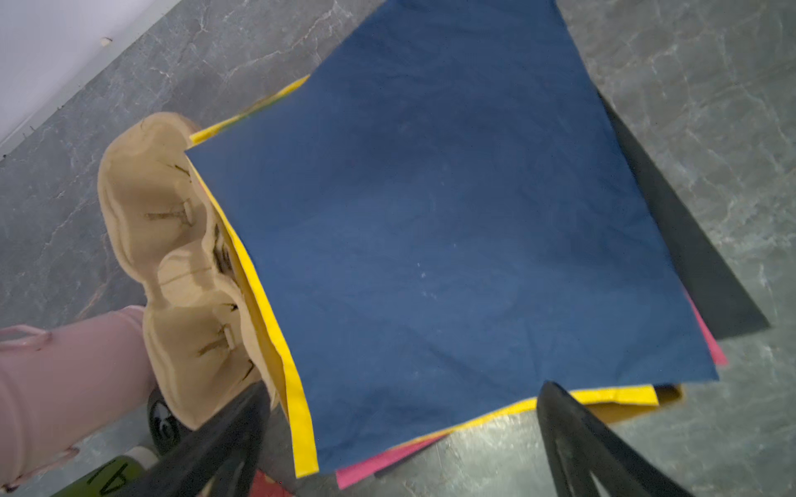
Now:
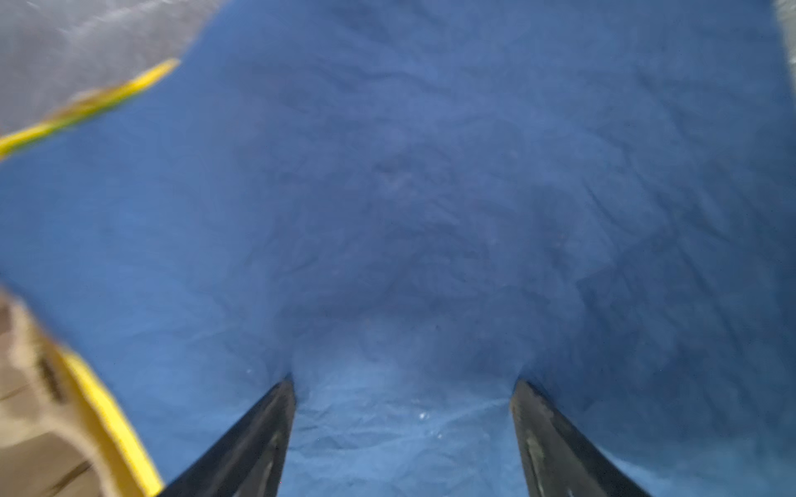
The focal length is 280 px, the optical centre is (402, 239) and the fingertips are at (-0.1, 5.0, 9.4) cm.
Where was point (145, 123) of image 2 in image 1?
[288, 109]
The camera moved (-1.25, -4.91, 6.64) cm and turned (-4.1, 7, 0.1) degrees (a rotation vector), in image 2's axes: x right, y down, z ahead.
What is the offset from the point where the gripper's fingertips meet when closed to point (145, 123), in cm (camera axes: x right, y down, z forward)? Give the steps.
In image 1: (288, 109)
Lens distortion: small
Without the rotation = (288, 109) rotated by (4.1, -7, -0.1) degrees = (240, 75)
Shift in x = 240 - 145 = 95 px
Pixels from centre = 240 - 402 = -162 px
Depth = (focal length × move right - pixels from centre × move ahead) / shift = (280 × (-1.25) - (-162) × 6.64) / 95 = (-350 - (-1075.68)) / 95 = 725.68 / 95 = 7.6 cm
Right of the camera ≈ -7.0 cm
Down from the camera ≈ -3.0 cm
From the fingertips = (right, down, depth) - fingertips = (-7.0, -3.0, 7.6) - (-0.1, 5.0, 9.4) = (-6.9, -8.0, -1.8) cm
Between the fingers? no
